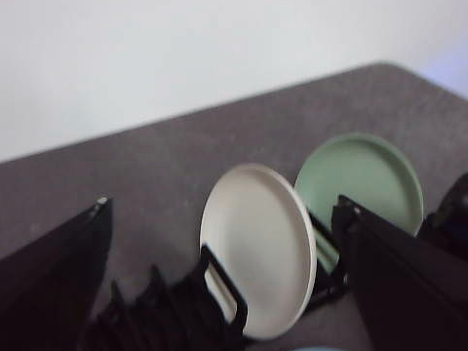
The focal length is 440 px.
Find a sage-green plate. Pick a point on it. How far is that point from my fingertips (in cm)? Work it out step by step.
Where the fingertips would meet: pixel (224, 211), depth ≈ 13.3 cm
Sage-green plate: pixel (361, 185), depth ≈ 63.1 cm
Forward = object depth − fingertip depth = 63.1 − 13.3 = 49.8 cm
Right of the fingertips ≈ 19.4 cm
Down from the fingertips ≈ 6.3 cm
Total distance = √(forward² + right² + down²) = √(49.8² + 19.4² + 6.3²) = 53.8 cm
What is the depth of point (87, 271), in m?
0.11
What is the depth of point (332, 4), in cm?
106.6
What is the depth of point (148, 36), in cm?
86.5
